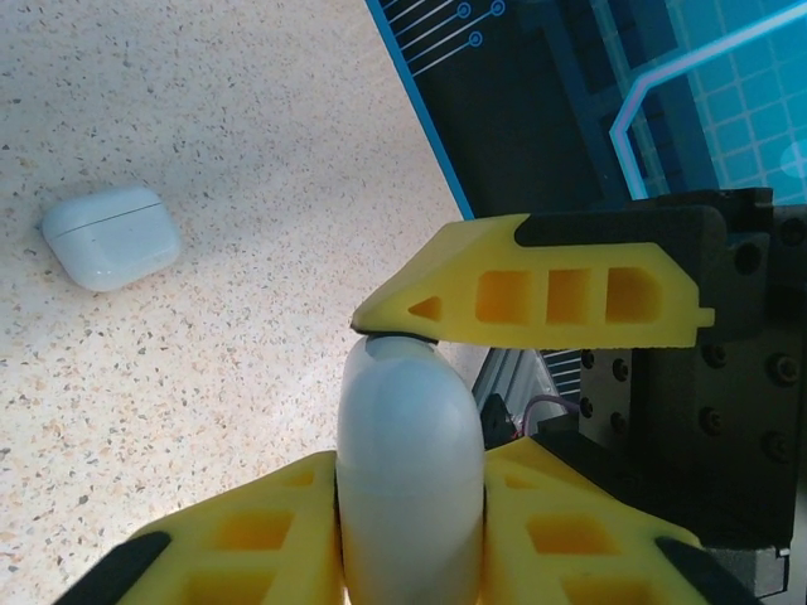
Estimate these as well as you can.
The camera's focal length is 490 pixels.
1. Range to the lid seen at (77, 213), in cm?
Depth: 21.8 centimetres.
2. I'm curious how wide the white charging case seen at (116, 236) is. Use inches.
Just about 2.2 inches.
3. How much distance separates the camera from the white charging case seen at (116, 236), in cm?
The white charging case seen at (116, 236) sits about 22.9 centimetres away.
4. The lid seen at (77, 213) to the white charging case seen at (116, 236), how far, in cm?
Estimated: 1.8 centimetres.
